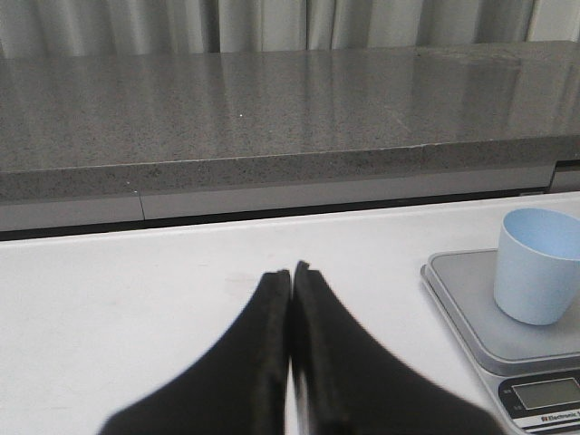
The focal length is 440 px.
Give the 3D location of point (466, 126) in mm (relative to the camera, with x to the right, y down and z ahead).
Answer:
(251, -102, 640)

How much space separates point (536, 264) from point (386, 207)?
0.955 ft

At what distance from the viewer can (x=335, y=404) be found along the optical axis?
0.063 metres

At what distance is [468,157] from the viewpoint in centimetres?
60.3

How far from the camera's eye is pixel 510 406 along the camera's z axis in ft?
1.120

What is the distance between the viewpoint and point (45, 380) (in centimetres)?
38.6

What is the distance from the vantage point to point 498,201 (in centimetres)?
64.4

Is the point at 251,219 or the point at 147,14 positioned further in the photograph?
the point at 147,14

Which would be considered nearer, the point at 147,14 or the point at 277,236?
the point at 277,236

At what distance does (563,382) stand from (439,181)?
322 mm

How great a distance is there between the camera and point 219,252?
0.542 m

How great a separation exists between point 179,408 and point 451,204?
628 millimetres

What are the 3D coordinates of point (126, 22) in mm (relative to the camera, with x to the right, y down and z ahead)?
(-383, -408, 1043)

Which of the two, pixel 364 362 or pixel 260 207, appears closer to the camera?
pixel 364 362

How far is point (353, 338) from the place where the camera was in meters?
0.083

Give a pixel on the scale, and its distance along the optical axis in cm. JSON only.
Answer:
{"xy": [470, 313], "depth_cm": 40.4}

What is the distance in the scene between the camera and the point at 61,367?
1.304 feet

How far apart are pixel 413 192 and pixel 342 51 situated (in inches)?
22.87
